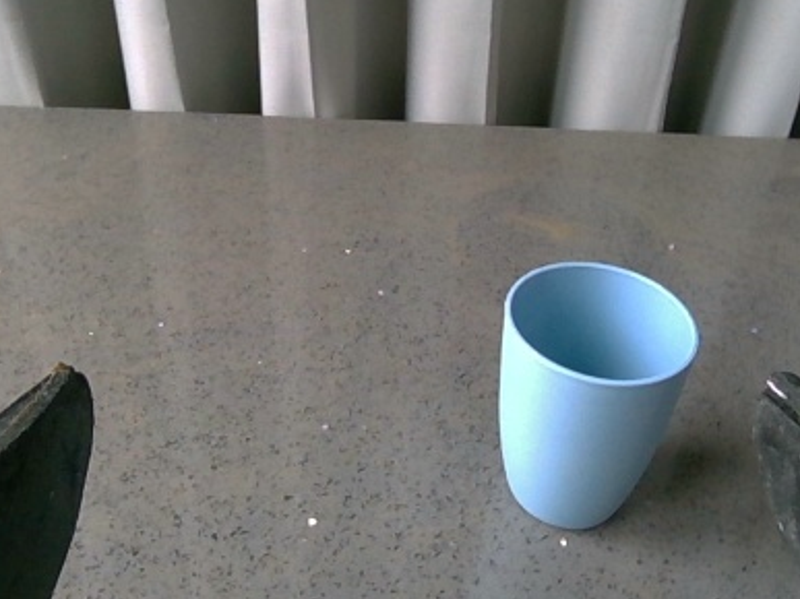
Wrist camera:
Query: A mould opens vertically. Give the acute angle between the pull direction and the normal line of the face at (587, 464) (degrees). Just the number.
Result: 81
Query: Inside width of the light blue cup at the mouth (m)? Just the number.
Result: 0.073
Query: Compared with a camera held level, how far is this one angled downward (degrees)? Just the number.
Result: 37
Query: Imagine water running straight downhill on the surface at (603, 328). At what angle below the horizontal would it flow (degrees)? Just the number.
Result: 84
